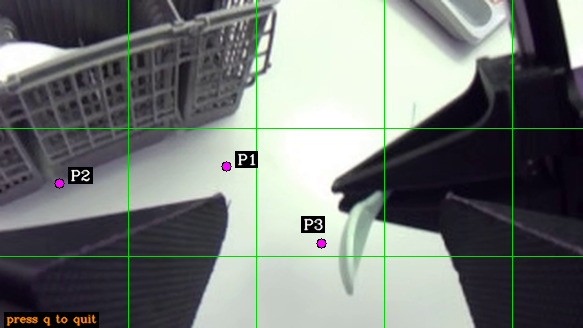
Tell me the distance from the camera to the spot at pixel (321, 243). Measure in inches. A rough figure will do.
11 in
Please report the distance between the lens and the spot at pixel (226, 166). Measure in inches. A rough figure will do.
12 in
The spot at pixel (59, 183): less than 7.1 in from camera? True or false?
false
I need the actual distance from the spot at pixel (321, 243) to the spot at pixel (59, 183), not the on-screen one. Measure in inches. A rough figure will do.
7 in
